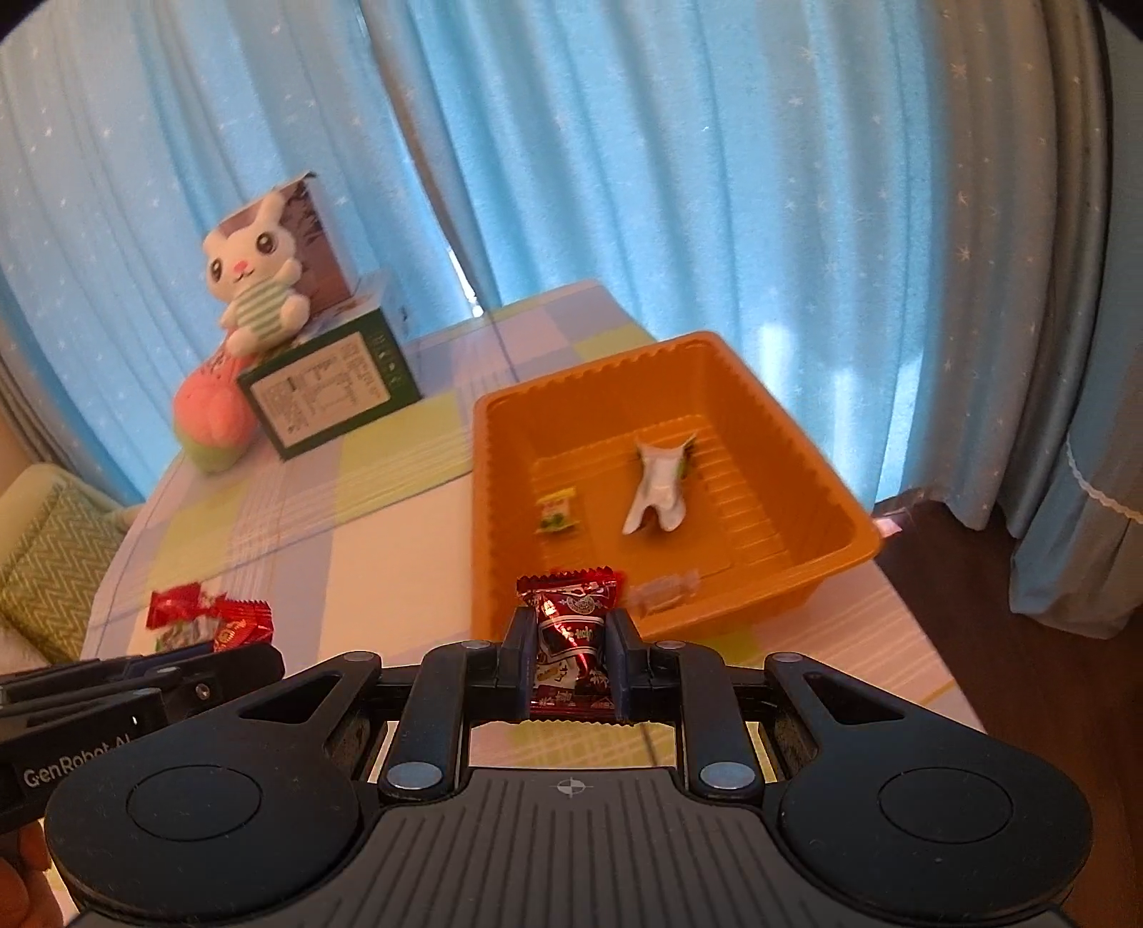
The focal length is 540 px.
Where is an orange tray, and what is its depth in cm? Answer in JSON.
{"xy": [771, 523], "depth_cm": 34.7}
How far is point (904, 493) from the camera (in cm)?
115.0
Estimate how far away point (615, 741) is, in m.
0.269
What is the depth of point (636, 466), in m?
0.431
